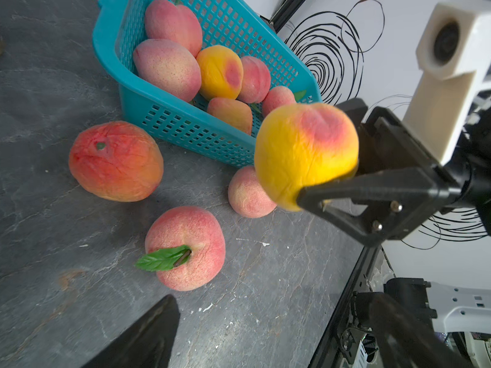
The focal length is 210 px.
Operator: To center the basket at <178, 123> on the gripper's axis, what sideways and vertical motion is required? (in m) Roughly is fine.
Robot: 0.11 to the left / 0.04 up
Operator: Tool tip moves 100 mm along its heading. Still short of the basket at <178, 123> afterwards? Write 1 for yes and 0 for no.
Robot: 1
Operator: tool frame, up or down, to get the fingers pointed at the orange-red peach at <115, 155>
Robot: up
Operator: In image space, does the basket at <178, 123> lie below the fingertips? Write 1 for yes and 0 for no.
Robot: 0
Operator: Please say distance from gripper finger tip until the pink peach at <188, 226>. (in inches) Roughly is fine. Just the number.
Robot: 5
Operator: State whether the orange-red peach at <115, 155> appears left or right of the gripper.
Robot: left
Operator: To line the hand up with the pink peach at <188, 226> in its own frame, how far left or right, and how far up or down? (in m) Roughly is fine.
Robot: 0.08 to the left / 0.03 down
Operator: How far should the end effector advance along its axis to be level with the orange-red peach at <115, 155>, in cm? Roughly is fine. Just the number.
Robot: 10
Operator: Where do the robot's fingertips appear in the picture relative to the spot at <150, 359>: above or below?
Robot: above
